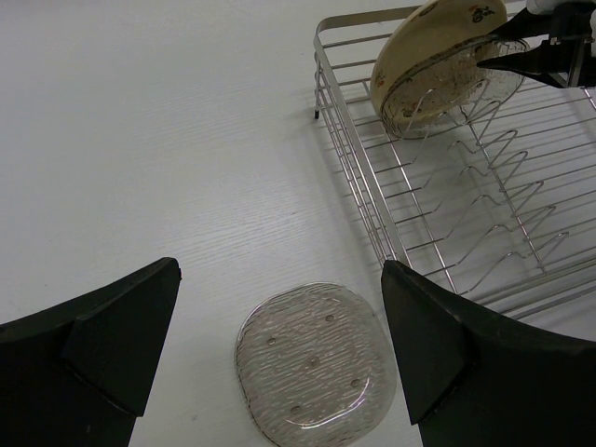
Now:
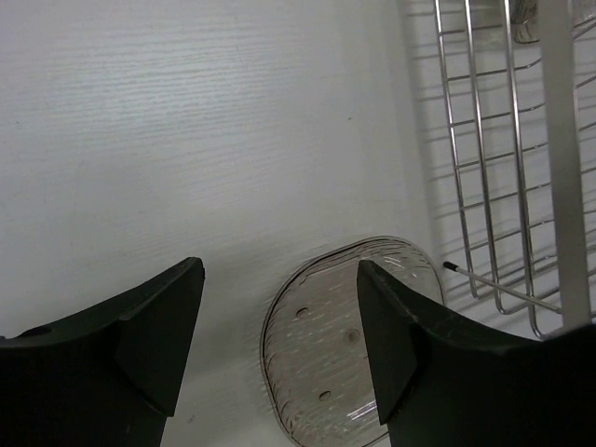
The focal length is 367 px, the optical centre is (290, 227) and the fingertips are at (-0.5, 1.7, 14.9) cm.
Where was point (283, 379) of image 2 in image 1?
[259, 394]
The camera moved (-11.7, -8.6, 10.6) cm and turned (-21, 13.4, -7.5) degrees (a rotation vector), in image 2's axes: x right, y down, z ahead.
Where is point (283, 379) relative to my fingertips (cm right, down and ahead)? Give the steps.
Match in image 1: (259, 394)
Lens distortion: small
With the camera's turn undone = (259, 394) rotated by (21, -13.4, 7.5) degrees = (163, 243)
Parallax in y = 243 - 379 = -136 px
Pixels from centre = 243 - 227 = 16 px
Depth = (focal length × move down - pixels from centre × move ahead) / parallax = (367 × (-8.6) - 16 × 10.6) / (-136) = (-3156.2 - 169.6) / (-136) = -3325.8 / (-136) = 24.5 cm
Right of the camera ≈ -0.5 cm
Down from the camera ≈ 10.3 cm
Offset = (right, down, depth) - fingertips = (-0.5, 10.3, 24.5) - (-0.5, 1.7, 14.9) = (0.0, 8.6, 9.6) cm
Between the fingers? no
